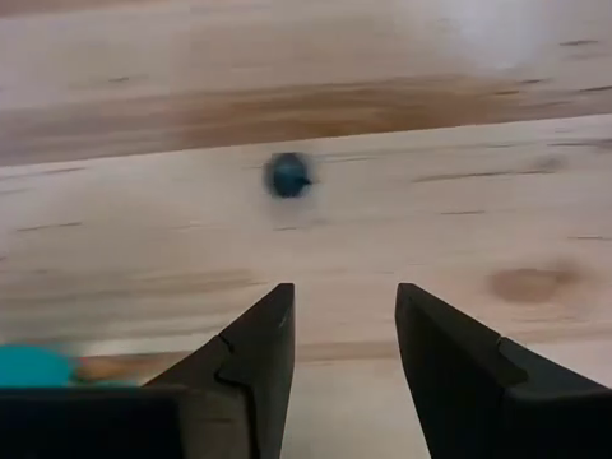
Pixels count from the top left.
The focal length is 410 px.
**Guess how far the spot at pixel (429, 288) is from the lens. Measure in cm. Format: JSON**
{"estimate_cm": 16}

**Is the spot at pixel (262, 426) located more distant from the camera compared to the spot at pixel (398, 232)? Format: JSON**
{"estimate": false}

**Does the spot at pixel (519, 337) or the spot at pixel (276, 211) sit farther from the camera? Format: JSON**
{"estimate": "spot at pixel (519, 337)"}

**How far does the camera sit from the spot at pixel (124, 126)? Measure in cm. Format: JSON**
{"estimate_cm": 14}

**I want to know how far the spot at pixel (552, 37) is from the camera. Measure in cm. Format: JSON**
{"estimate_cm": 12}

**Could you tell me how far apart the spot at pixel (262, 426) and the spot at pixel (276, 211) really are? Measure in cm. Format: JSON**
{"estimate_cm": 9}

